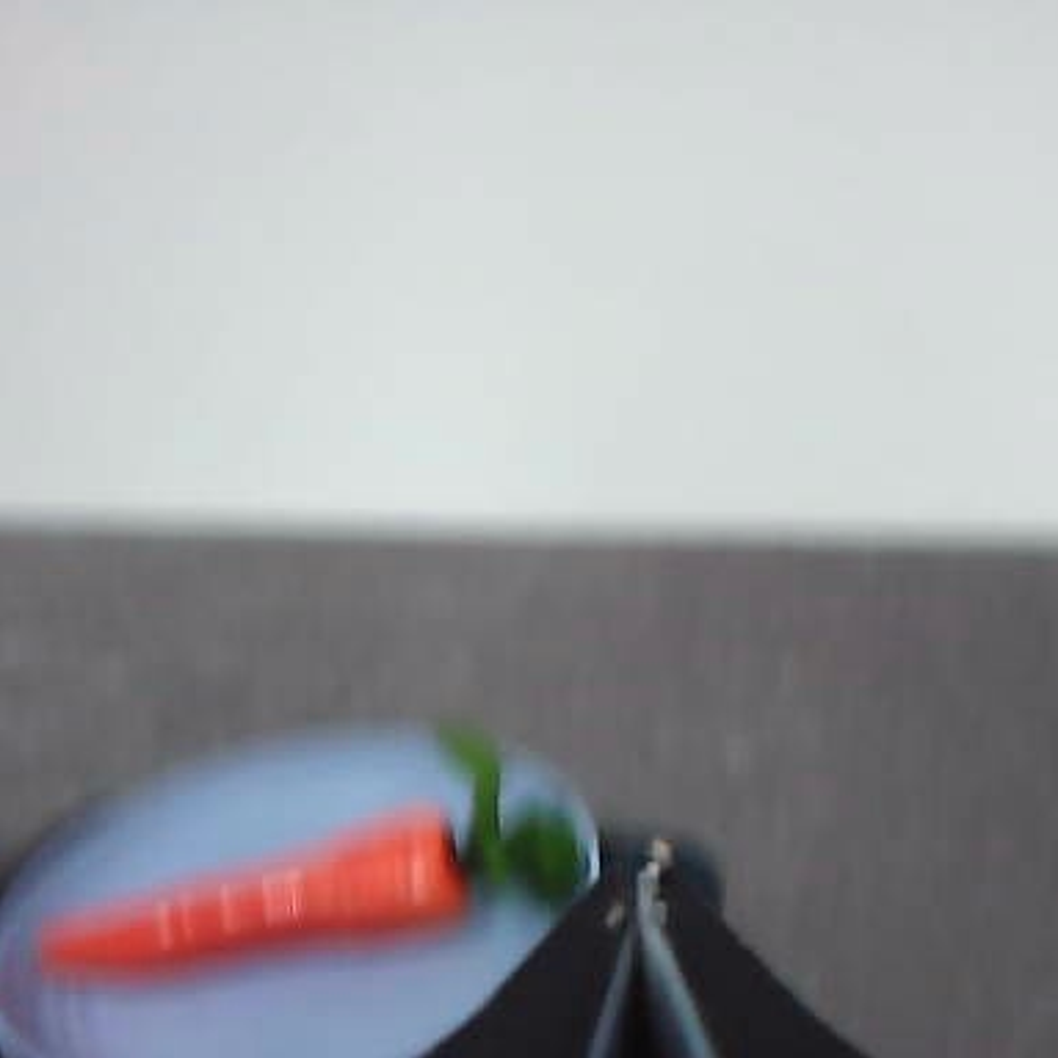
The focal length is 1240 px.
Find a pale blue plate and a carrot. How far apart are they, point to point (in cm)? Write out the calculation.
Pale blue plate: pixel (280, 1037), depth ≈ 39.9 cm
Carrot: pixel (385, 877), depth ≈ 42.0 cm
Difference across the image ≈ 5.5 cm
Depth difference = 42.0 − 39.9 = 2.1 cm
Total distance = √(difference across the image² + depth difference²) = √(5.5² + 2.1²) = 5.9 cm
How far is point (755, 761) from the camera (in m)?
0.554
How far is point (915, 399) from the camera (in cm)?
75.1
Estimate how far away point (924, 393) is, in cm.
74.9
